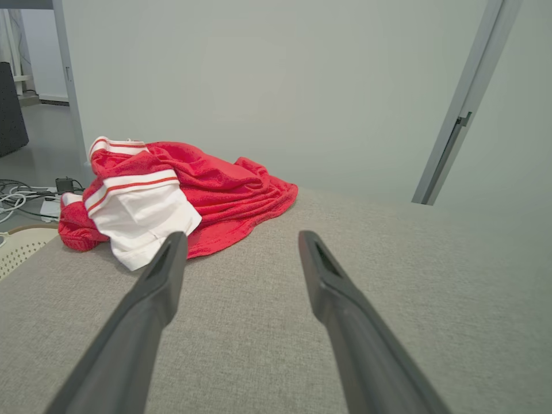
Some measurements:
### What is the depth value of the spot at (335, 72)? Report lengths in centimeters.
56.4 centimeters

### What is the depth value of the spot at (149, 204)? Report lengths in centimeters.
25.9 centimeters

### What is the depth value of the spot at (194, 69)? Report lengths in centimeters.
56.2 centimeters

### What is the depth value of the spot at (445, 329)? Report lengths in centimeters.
24.3 centimeters

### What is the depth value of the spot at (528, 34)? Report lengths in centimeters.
52.5 centimeters

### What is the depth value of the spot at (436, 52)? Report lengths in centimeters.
54.5 centimeters

